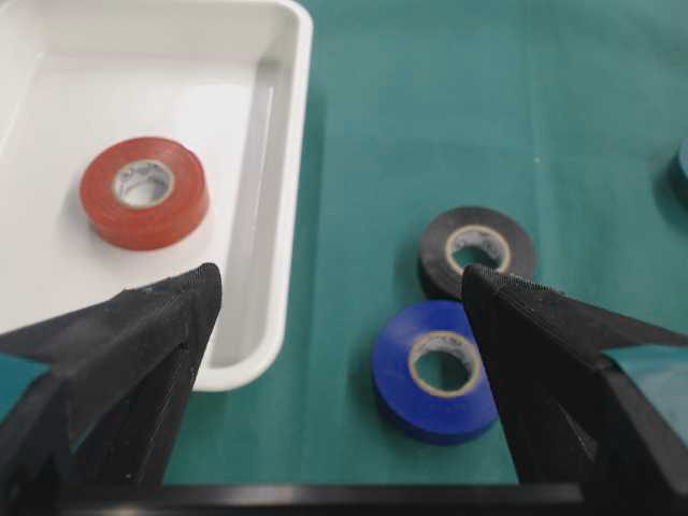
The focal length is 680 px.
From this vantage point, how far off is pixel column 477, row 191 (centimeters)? The camera is 44.5 cm from pixel column 477, row 191.
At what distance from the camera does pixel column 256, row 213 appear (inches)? 17.0 in.
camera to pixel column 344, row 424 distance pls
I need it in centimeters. Close to 35.9 cm.
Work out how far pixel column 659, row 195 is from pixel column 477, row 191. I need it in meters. I'd say 0.120 m.
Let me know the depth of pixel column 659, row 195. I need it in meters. The depth is 0.447 m.
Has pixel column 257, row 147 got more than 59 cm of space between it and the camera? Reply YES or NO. NO
